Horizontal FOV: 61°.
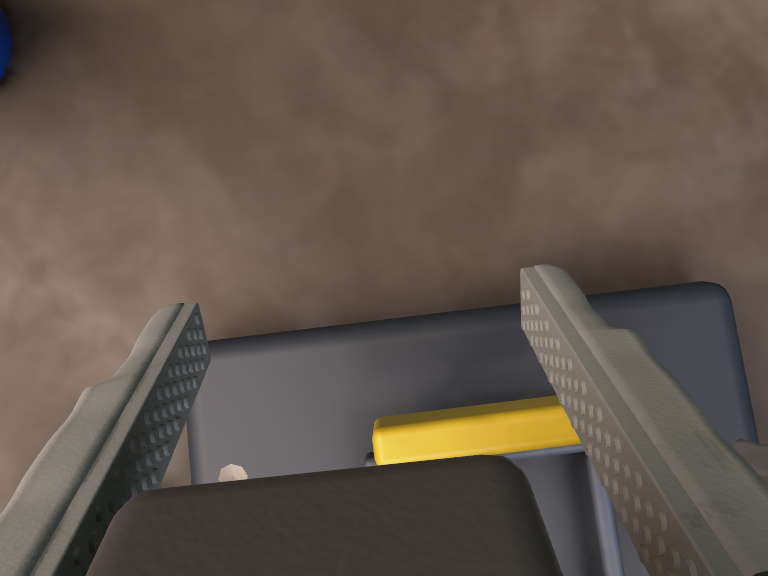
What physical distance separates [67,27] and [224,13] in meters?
0.078

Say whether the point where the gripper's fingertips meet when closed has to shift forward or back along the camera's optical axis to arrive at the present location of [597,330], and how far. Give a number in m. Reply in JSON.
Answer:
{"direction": "back", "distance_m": 0.039}

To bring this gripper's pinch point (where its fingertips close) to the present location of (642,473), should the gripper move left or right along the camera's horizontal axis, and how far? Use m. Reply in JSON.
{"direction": "right", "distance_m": 0.043}

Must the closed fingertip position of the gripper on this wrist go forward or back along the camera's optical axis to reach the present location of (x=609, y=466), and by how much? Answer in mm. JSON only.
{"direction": "back", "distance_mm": 59}

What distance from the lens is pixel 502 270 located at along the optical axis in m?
0.310

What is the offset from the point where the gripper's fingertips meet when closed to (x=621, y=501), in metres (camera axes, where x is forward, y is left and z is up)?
(-0.063, -0.044, -0.028)

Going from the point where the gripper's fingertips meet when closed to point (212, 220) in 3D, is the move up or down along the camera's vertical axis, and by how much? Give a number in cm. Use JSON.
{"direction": "up", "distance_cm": 3.9}

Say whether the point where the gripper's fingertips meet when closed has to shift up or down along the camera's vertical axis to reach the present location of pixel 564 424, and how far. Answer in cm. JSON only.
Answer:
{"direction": "down", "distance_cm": 3.3}

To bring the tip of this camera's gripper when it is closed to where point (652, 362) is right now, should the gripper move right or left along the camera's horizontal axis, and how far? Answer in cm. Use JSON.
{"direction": "right", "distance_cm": 5.4}

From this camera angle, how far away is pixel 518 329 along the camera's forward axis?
27.6 centimetres

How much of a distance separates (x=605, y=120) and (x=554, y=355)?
0.721ft

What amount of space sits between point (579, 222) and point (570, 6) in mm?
111

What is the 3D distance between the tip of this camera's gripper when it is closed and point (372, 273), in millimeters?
142

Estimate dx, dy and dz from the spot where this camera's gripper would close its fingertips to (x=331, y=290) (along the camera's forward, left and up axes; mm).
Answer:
(140, 19, 5)

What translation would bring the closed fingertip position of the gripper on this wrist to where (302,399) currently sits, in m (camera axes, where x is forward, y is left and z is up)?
(0.103, 0.028, -0.040)

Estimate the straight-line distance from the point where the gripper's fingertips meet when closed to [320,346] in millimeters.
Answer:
110

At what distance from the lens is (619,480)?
0.345 ft

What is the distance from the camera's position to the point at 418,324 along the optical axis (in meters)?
0.277

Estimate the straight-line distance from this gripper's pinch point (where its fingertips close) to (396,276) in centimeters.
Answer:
14.2

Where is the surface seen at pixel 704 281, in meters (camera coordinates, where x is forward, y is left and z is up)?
(0.287, -0.141, 0.003)
